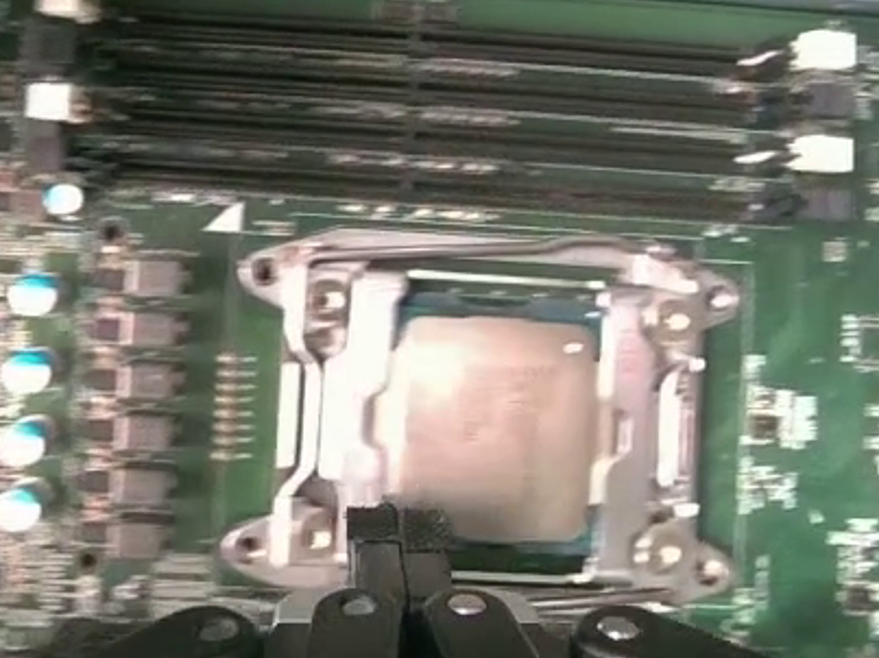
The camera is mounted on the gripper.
1. To crop this photo so the cpu at pixel [489, 425] is cut out but the metal-framed socket at pixel [304, 404] stays in, which side should be trimmed: right or left?
a. right
b. left
a.
2. Which way should a virtual pan shift the view, right or left, so that the metal-framed socket at pixel [304, 404] drifts toward the edge?
a. right
b. left
a.
